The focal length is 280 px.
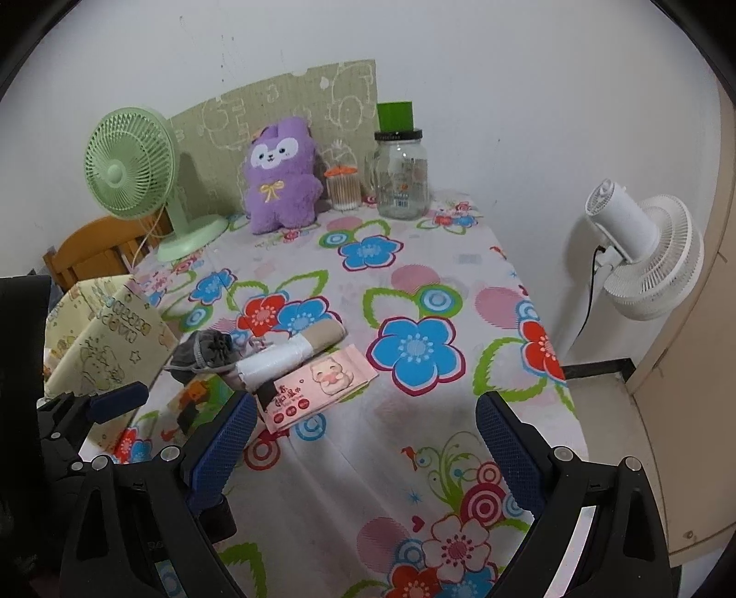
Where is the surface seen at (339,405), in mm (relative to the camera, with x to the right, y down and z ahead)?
(-19, 66, 200)

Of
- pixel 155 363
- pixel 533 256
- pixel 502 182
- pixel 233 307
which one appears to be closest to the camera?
pixel 155 363

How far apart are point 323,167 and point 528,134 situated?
0.420 meters

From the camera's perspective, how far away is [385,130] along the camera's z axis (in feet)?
1.135

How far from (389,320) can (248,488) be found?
185 mm

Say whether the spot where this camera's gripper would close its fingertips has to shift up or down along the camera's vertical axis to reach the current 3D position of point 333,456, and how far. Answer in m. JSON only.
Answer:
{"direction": "down", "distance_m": 0.056}

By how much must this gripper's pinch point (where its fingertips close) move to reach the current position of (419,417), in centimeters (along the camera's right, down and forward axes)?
(3.6, 3.4, 5.6)

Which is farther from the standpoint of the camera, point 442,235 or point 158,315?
point 442,235

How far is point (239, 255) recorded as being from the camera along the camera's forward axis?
405 millimetres

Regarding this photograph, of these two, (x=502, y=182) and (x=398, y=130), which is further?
(x=502, y=182)

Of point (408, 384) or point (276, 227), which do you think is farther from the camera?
point (276, 227)

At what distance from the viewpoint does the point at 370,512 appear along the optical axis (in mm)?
139

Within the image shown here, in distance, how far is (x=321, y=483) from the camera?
0.510 ft

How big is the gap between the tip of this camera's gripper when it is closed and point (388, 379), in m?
0.086

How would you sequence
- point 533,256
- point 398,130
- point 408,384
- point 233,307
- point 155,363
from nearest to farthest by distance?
point 408,384 < point 155,363 < point 233,307 < point 398,130 < point 533,256

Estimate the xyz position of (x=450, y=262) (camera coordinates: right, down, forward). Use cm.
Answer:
(10.0, -6.3, 32.3)

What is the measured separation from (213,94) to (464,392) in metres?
0.668

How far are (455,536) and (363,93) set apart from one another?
0.603 m

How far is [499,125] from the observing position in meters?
0.407

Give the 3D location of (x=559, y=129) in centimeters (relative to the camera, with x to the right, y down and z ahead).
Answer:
(39.3, -37.7, 38.0)

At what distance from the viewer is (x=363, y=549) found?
12.1 cm

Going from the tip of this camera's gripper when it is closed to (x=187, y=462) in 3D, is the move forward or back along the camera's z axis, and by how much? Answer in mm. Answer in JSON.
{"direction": "back", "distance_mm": 67}

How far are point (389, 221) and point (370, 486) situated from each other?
0.374m

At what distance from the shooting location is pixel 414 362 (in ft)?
0.730

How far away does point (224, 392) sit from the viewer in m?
0.187

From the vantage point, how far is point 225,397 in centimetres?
18.2

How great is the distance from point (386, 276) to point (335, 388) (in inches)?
6.12
